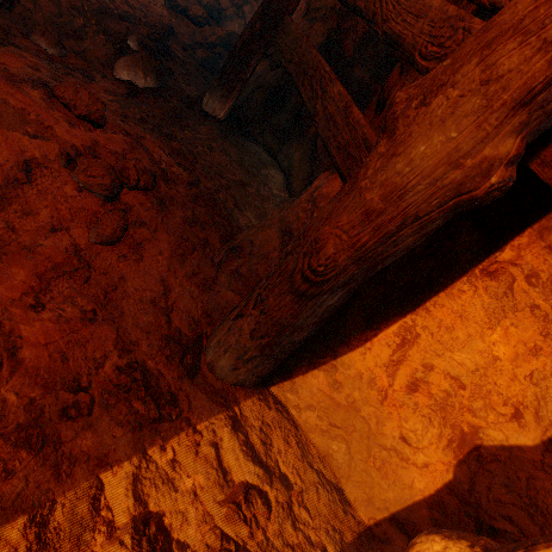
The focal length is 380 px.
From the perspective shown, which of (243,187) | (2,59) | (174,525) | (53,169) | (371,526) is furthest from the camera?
(243,187)

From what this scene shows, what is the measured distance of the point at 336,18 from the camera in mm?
3308

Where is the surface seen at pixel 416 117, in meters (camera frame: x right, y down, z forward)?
(0.42, -0.47, 1.12)

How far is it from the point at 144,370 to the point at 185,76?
3184 millimetres

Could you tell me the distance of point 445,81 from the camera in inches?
42.1

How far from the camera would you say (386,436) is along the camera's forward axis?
1606 mm

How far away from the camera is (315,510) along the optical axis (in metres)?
1.55

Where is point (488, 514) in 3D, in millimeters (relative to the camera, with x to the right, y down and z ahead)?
(752, 843, 1373)

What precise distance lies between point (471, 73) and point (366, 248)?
1.80ft

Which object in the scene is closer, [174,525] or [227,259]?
[174,525]

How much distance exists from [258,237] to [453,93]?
1.20 metres

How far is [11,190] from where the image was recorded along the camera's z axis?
162 cm

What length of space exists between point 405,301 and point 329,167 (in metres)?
0.87

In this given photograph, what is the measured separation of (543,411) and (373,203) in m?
0.93

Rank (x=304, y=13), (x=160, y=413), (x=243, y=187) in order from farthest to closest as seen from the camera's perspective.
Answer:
1. (x=304, y=13)
2. (x=243, y=187)
3. (x=160, y=413)

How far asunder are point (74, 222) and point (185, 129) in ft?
5.24

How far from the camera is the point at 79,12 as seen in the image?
307 cm

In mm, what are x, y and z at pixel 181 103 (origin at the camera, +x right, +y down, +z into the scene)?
(-807, -1485, 3239)

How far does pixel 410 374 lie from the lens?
1.57 meters

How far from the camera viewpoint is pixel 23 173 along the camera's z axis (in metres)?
1.69

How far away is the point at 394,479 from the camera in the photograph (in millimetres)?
1578

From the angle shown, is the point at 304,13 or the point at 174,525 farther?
the point at 304,13
